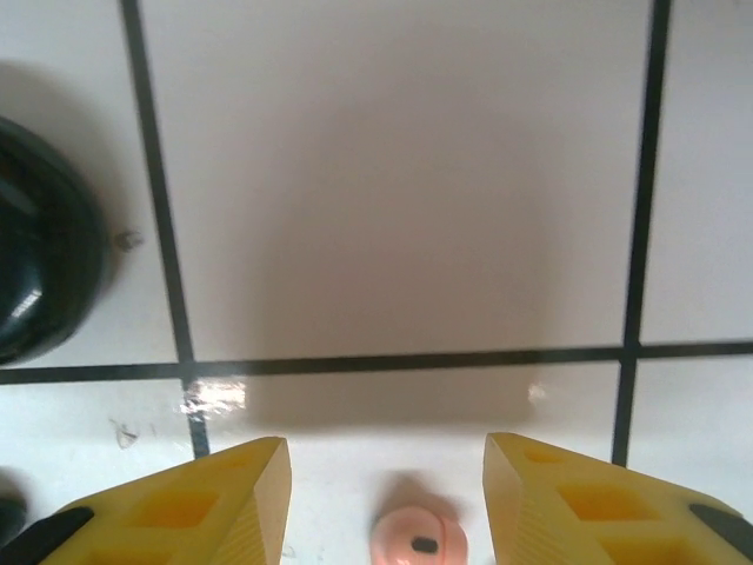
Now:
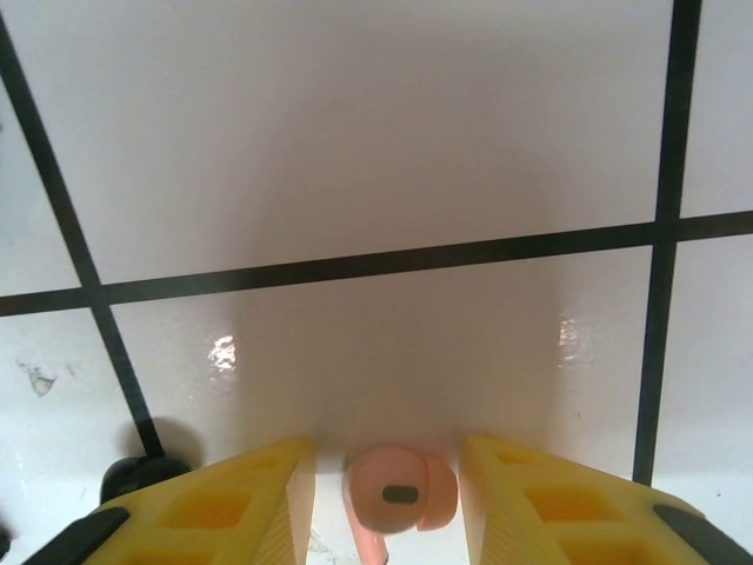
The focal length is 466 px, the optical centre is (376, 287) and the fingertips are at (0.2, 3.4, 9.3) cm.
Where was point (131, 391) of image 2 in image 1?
[200, 448]
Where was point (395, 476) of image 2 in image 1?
[419, 529]
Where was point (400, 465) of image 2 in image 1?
[422, 521]
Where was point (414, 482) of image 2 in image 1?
[434, 536]
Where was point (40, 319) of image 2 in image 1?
[137, 385]
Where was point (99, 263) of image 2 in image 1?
[196, 344]
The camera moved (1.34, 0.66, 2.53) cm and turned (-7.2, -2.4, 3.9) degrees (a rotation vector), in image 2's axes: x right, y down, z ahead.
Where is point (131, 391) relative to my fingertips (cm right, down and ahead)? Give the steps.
Match in image 1: (200, 448)
Lens distortion: small
Without the rotation = (200, 448) rotated by (7.2, 2.4, -3.9) degrees = (237, 393)
Shift in x = 237 − 131 = 106 px
Pixels from centre = 237 − 376 = -139 px
Depth = (focal length × move right − pixels from centre × move ahead) ÷ shift = (466 × 1.34 − (-139) × 2.53) ÷ 106 = (624.44 − (-351.67)) ÷ 106 = 976.11 ÷ 106 = 9.2 cm
Right of the camera = (x − centre x) × depth ÷ focal length = (131 − 376) × 9.2 ÷ 466 = -4.8 cm
Down from the camera = (y − centre y) × depth ÷ focal length = (391 − 287) × 9.2 ÷ 466 = 2.1 cm
From the fingertips = (right, down, depth) − fingertips = (-4.8, 2.1, 9.2) − (0.2, 3.4, 9.3) = (-5.0, -1.3, -0.1) cm
Between the fingers? no
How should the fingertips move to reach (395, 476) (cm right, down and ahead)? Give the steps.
Match in image 1: (419, 529)
Lens distortion: small
Without the rotation = (419, 529) rotated by (7.2, 2.4, -3.9) degrees = (450, 456)
Shift in x = 450 − 395 = 55 px
Pixels from centre = 450 − 376 = 74 px
Depth = (focal length × move right − pixels from centre × move ahead) ÷ shift = (466 × 1.34 − 74 × 2.53) ÷ 55 = (624.44 − 187.22) ÷ 55 = 437.22 ÷ 55 = 7.9 cm
Right of the camera = (x − centre x) × depth ÷ focal length = (395 − 376) × 7.9 ÷ 466 = 0.3 cm
Down from the camera = (y − centre y) × depth ÷ focal length = (476 − 287) × 7.9 ÷ 466 = 3.2 cm
From the fingertips = (right, down, depth) − fingertips = (0.3, 3.2, 7.9) − (0.2, 3.4, 9.3) = (0.1, -0.2, -1.4) cm
Between the fingers? yes
